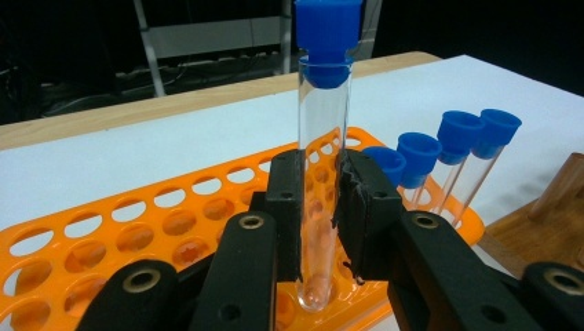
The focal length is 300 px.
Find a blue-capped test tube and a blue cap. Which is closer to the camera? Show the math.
Blue-capped test tube: pixel (327, 17), depth ≈ 5.9 cm
Blue cap: pixel (419, 146), depth ≈ 11.8 cm
Comparison: 5.9 < 11.8
Closer: blue-capped test tube
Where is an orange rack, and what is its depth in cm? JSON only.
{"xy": [159, 222], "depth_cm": 16.3}
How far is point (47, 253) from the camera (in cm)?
14.6
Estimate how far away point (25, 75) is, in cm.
144.1
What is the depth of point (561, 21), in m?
0.82
